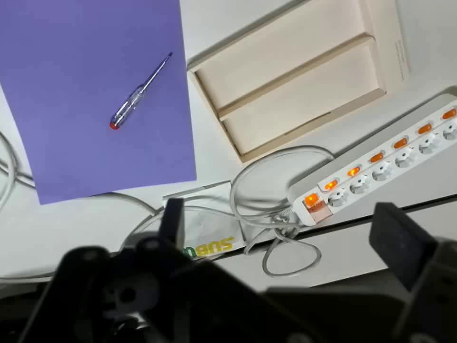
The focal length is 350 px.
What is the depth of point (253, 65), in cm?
51.0
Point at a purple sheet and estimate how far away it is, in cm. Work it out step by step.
Position in the image: (76, 49)
Opposite edges: (8, 101), (186, 82)
Size in the image = √((186 − 8)² + (101 − 82)²) = 179 px
Actual size ≈ 25.7 cm
Distance from the camera = focal length × actual size / size in the image = 350 × 25.7 / 179 = 50.3 cm
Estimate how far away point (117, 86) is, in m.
0.51
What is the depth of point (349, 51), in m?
0.51
